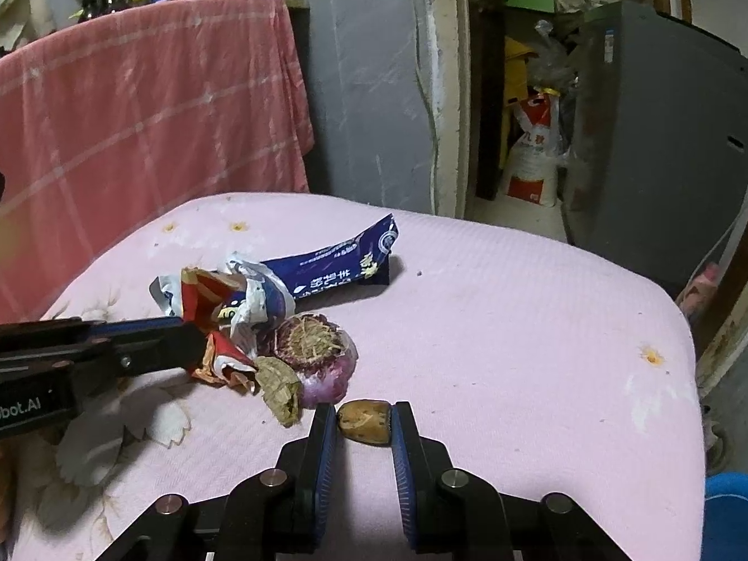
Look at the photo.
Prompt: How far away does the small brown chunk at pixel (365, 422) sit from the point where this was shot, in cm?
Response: Around 12 centimeters

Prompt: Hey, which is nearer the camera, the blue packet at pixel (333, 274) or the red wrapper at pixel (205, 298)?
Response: The red wrapper

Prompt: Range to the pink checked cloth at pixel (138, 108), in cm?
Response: Around 25 centimeters

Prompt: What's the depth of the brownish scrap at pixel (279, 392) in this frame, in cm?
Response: Around 13 centimeters

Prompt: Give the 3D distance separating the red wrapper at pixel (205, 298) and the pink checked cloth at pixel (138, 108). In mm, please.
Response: Around 294 millimeters

